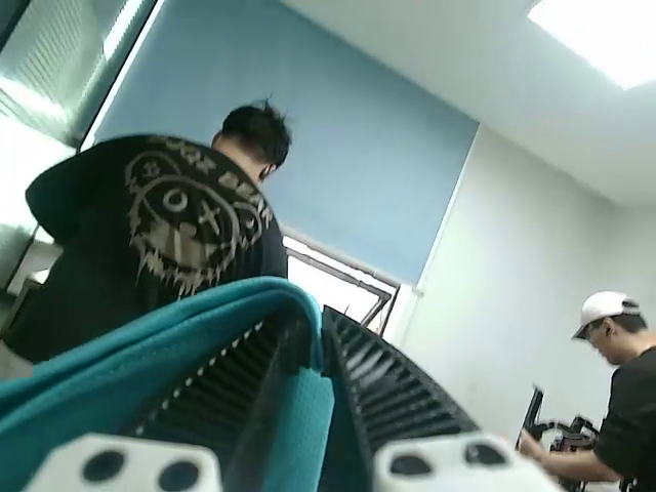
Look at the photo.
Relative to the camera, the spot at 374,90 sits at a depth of 2.58 metres.
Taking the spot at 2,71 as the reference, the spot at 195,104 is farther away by 0.98 metres.
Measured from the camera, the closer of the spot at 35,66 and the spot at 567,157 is the spot at 35,66.
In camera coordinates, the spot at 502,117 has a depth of 2.71 metres.
